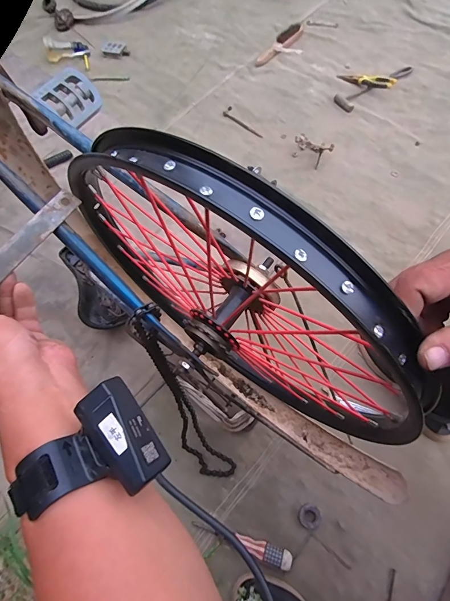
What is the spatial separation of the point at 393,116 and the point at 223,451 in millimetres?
1114

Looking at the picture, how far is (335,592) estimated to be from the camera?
0.609 metres

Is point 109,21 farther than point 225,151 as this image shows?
Yes

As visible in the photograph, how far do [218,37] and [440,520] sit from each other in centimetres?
162.4

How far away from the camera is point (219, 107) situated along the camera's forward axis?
1.156 m

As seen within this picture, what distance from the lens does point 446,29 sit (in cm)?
121.8

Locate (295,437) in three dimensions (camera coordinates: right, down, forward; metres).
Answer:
(0.131, 0.252, 0.629)

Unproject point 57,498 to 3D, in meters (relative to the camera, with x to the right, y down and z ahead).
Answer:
(-0.104, 0.122, 0.210)

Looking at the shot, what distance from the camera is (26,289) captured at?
1.037ft

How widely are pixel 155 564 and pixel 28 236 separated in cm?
28.5

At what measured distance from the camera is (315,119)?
1.075 m

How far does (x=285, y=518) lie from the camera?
0.656 m

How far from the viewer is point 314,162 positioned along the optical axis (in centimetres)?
99.1

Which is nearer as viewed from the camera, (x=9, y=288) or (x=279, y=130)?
(x=9, y=288)

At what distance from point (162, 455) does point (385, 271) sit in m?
0.817

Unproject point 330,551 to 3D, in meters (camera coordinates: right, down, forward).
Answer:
(0.197, 0.468, 0.634)

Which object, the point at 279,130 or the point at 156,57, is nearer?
the point at 279,130

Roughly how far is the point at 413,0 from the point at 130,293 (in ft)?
5.595

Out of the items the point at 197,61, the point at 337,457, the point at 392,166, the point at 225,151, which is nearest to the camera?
the point at 337,457

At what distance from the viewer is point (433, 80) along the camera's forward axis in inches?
44.13

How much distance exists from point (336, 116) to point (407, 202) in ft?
1.289

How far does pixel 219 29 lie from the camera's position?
132.5 cm

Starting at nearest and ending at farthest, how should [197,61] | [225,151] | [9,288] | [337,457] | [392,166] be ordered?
[9,288] → [337,457] → [392,166] → [225,151] → [197,61]
